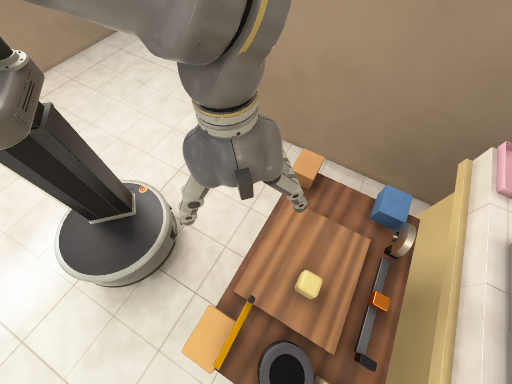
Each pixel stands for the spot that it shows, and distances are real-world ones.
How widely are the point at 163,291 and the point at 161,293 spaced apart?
0.014 m

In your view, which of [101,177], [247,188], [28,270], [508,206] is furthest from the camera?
[28,270]

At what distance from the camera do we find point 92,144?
1.860 m

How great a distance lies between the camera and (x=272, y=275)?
0.574 m

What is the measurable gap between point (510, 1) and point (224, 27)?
1.300 metres

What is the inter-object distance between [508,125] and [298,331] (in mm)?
1402

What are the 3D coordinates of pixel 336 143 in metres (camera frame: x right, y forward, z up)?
(0.598, 1.692, 0.360)

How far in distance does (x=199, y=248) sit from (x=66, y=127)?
3.065ft

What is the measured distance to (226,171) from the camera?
0.226 m

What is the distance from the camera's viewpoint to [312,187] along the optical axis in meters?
0.729

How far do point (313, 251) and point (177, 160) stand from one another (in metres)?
1.489

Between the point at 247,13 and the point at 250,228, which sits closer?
the point at 247,13

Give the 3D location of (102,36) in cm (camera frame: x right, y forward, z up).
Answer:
(-175.5, 260.4, 177.8)

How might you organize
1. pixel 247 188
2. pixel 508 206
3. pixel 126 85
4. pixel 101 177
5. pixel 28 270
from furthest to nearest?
1. pixel 126 85
2. pixel 28 270
3. pixel 101 177
4. pixel 508 206
5. pixel 247 188

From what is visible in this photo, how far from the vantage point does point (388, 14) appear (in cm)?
100.3

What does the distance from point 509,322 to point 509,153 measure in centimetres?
58.2

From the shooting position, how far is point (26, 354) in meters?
1.169

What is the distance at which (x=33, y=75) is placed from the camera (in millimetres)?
609

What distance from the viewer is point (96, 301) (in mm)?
1299

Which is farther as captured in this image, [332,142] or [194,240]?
[332,142]

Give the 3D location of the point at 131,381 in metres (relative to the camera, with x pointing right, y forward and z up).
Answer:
(-0.618, 1.130, -0.940)

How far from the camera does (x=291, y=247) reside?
0.611m

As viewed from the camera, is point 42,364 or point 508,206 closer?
point 508,206
